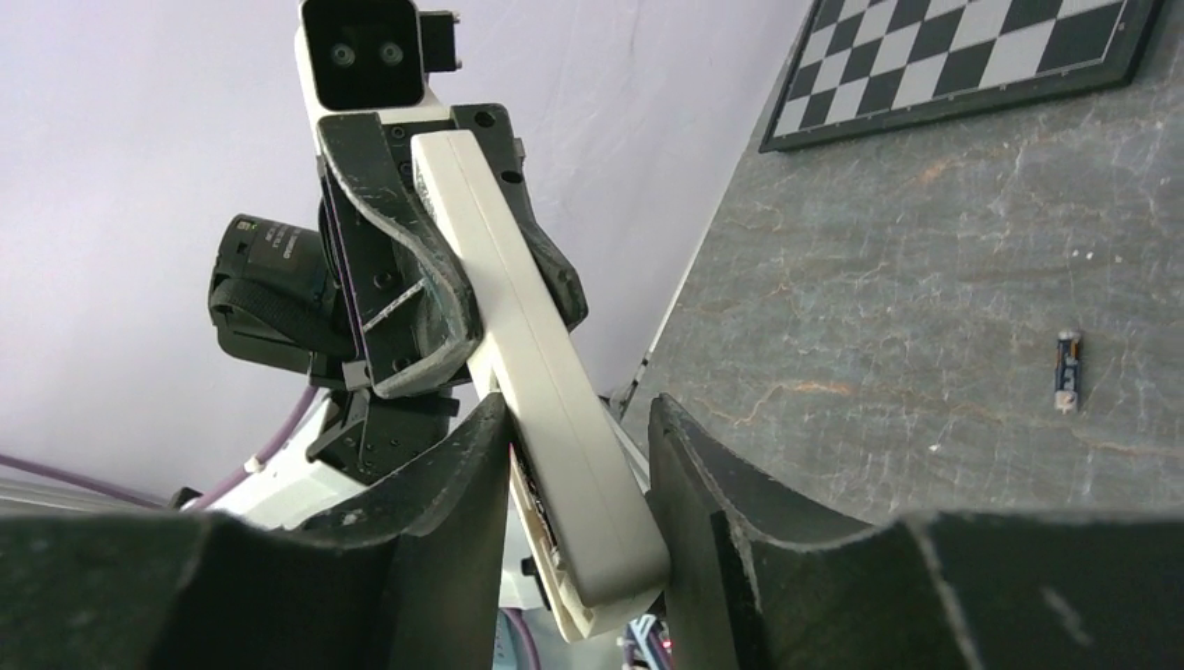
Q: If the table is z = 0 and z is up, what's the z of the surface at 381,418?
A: 11.9 in
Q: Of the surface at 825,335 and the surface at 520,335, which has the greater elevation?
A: the surface at 520,335
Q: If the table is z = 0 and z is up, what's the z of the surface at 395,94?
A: 13.7 in
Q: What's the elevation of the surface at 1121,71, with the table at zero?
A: 0.8 in
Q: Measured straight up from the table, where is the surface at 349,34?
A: 14.5 in
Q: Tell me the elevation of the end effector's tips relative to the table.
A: 11.0 in
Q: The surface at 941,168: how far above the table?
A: 0.0 in
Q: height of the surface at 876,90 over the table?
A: 0.8 in
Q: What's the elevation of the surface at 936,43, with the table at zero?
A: 0.8 in
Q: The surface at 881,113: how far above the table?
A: 0.8 in
